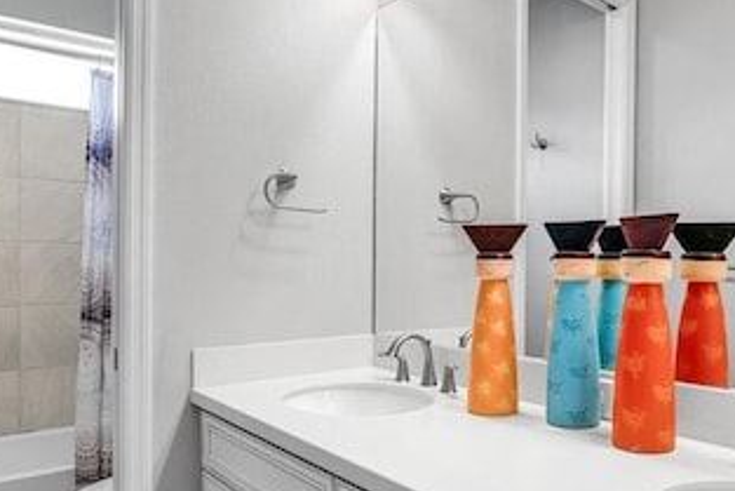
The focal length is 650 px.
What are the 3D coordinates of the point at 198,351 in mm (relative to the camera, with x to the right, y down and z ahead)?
(-411, 270, 1736)

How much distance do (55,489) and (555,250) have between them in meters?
2.11

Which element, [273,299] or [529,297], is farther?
[273,299]

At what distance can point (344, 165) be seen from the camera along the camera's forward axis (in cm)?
200

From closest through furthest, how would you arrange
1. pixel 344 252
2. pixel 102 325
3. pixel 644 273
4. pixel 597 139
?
pixel 644 273, pixel 597 139, pixel 344 252, pixel 102 325

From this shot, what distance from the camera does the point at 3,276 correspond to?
10.4 feet

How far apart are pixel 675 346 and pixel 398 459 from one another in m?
0.55

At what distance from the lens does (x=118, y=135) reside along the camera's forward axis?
5.56ft

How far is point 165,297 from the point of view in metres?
1.70

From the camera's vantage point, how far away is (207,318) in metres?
1.76

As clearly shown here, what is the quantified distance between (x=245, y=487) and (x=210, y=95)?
3.18ft

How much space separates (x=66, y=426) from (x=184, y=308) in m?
1.89

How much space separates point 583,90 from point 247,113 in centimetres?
90

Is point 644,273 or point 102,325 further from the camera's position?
point 102,325

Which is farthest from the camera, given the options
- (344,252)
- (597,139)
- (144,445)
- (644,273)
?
(344,252)

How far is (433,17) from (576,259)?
3.20 feet

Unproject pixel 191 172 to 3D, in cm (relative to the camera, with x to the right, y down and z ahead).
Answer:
(-43, -18, 174)

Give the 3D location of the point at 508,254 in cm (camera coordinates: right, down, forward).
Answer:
(31, 2, 136)

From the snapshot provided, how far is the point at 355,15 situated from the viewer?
6.69ft

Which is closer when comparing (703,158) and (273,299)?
(703,158)

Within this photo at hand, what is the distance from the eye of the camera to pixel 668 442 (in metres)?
1.01

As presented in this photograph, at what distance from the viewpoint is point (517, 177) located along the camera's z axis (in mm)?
1563

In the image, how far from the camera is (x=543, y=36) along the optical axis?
59.1 inches
